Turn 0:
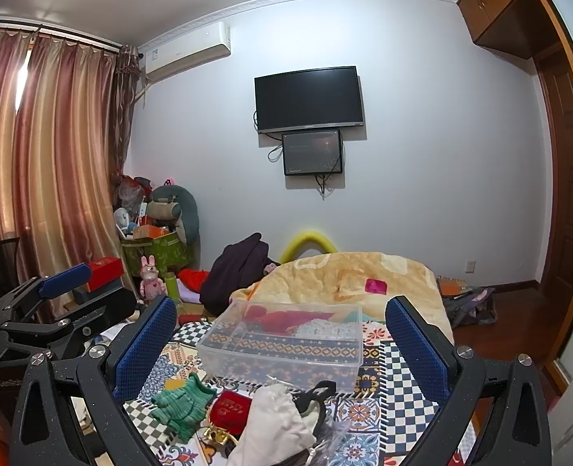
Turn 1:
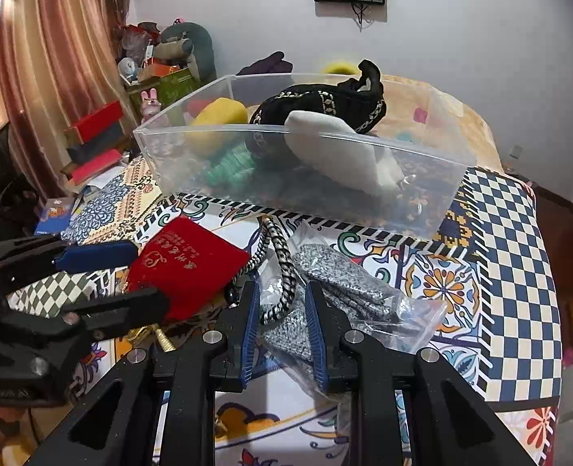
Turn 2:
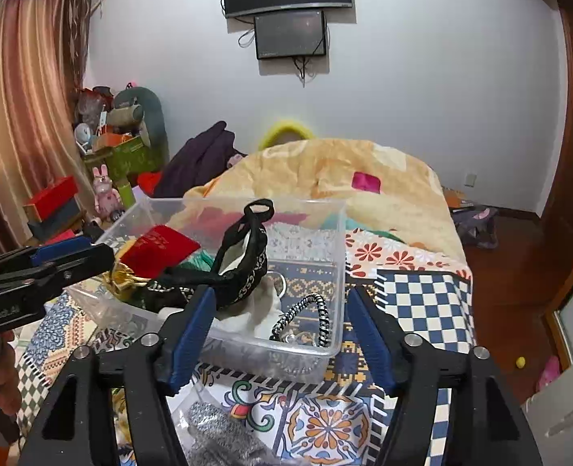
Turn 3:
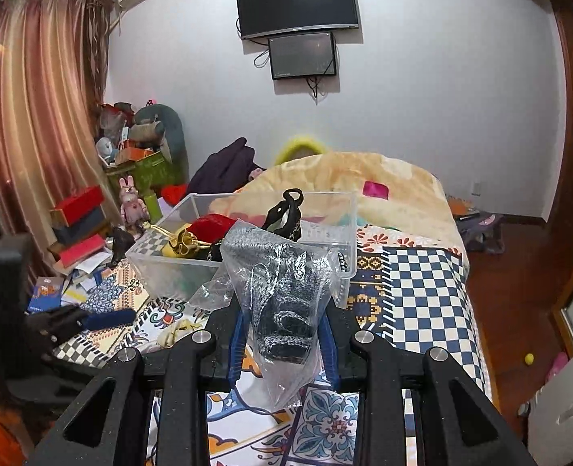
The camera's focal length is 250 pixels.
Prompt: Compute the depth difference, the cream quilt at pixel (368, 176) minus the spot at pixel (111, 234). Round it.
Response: -0.3m

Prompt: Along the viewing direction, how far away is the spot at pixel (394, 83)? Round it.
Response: 1.2m

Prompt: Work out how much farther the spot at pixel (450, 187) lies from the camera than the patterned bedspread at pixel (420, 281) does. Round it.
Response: 1.2m

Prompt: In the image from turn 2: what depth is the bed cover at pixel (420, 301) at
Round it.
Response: 0.2m

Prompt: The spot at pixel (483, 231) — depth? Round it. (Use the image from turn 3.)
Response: 1.1m

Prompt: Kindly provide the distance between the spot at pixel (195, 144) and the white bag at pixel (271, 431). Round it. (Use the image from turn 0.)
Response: 2.0m

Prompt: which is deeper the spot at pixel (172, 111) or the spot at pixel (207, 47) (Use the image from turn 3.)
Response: The spot at pixel (172, 111)

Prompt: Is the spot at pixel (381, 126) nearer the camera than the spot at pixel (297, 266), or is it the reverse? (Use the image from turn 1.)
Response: The spot at pixel (297, 266)

